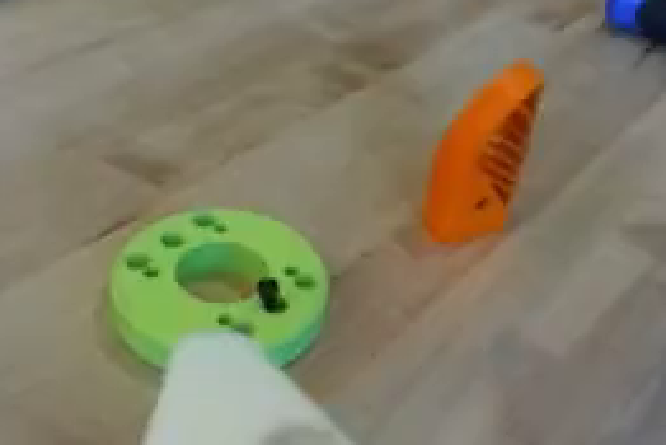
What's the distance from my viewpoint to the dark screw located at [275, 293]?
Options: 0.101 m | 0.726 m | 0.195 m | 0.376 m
0.376 m
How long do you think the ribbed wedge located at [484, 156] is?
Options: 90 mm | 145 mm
90 mm
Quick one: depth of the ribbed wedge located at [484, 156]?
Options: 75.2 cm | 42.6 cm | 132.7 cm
42.6 cm
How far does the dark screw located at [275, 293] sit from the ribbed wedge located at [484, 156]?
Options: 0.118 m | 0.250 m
0.118 m
